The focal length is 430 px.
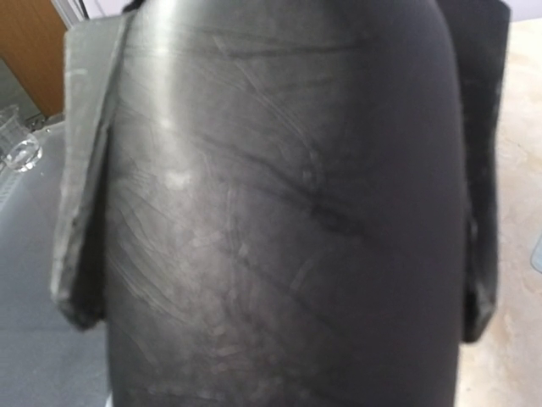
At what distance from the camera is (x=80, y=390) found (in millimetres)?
359

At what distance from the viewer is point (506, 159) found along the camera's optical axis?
38.2 centimetres

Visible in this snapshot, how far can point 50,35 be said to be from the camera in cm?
131.5

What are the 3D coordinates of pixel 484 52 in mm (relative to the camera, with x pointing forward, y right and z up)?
(79, 44, 31)

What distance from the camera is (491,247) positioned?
70 millimetres

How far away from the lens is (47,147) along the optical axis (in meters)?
0.728

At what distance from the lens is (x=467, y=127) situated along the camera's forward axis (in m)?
0.076

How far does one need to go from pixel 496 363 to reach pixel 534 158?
0.208 m

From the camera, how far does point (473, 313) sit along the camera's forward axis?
0.067 metres

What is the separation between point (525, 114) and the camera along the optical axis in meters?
0.413

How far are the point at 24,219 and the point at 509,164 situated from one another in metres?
0.627

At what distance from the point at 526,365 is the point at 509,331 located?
2.8 cm

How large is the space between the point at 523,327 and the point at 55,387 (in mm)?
406

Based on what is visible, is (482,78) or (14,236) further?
(14,236)

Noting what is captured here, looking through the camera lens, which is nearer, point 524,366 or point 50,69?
point 524,366

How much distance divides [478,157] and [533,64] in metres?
0.507

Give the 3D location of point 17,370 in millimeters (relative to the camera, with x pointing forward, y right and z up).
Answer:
(396, -260, -174)

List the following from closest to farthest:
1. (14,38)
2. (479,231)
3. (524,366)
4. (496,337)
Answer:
(479,231) → (524,366) → (496,337) → (14,38)

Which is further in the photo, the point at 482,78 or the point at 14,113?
the point at 14,113

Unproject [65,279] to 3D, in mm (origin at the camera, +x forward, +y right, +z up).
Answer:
(73, -36, -14)

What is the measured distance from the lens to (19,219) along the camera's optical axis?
0.594 metres

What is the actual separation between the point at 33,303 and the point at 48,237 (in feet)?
0.347

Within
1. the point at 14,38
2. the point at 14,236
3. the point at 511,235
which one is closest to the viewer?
the point at 511,235
